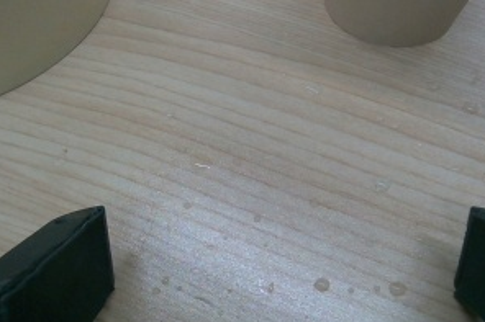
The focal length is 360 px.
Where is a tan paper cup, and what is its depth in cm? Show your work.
Location: (385, 22)
Edges: (336, 23), (451, 23)
Size in pixels = 451 - 336 = 115 px
True size ≈ 4.2 cm
Depth = focal length · true size / size in pixels = 360 · 4.2 / 115 = 13.1 cm
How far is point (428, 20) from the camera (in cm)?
12.7
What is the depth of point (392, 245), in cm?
10.3
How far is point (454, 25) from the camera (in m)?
0.143
